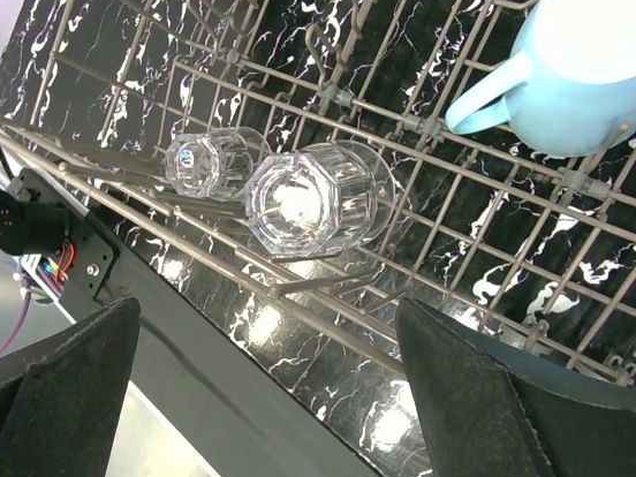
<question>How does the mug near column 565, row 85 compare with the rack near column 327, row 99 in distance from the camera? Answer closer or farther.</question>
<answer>closer</answer>
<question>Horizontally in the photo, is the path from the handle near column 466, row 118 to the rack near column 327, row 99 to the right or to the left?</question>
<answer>left</answer>
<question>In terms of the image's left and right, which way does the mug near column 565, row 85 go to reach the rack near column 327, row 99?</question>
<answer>left</answer>
